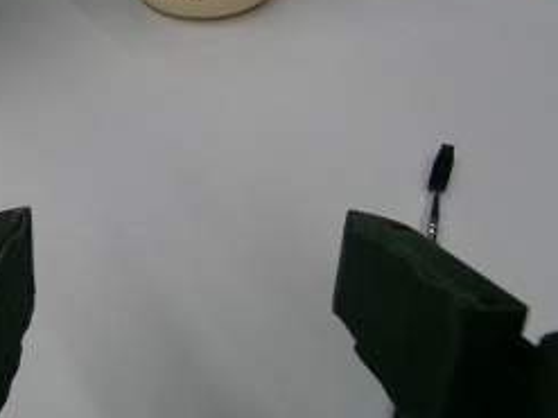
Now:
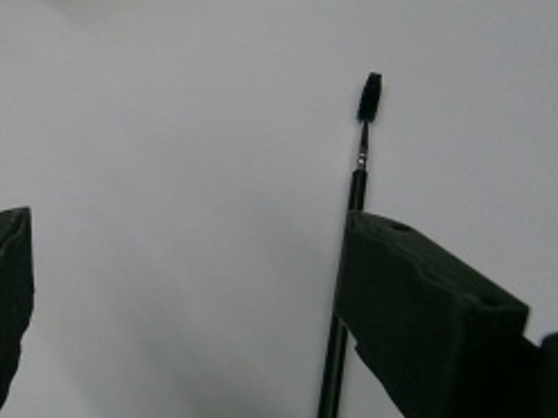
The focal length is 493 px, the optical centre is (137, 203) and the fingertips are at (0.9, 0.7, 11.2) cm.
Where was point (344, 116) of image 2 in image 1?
[414, 184]
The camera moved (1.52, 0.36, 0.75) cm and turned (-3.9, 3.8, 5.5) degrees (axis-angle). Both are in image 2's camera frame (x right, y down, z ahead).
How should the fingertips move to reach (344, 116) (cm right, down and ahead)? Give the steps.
Same point in image 1: (414, 184)
Lens distortion: small
Without the rotation = (414, 184) rotated by (3.9, -3.8, -5.5) degrees = (370, 127)
Disparity in x = 370 − 344 = 26 px
Pixels from centre = 370 − 137 = 233 px
Depth = (focal length × move right − pixels from centre × move ahead) / disparity = (493 × 1.52 − 233 × 0.75) / 26 = (749.36 − 174.75) / 26 = 574.61 / 26 = 22.1 cm
Right of the camera = (x − centre x) × depth / focal length = (344 − 137) × 22.1 / 493 = 9.3 cm
Down from the camera = (y − centre y) × depth / focal length = (116 − 203) × 22.1 / 493 = -3.9 cm
Offset = (right, down, depth) − fingertips = (9.3, -3.9, 22.1) − (0.9, 0.7, 11.2) = (8.4, -4.6, 10.9) cm
Would the fingertips close on that exact spot? no
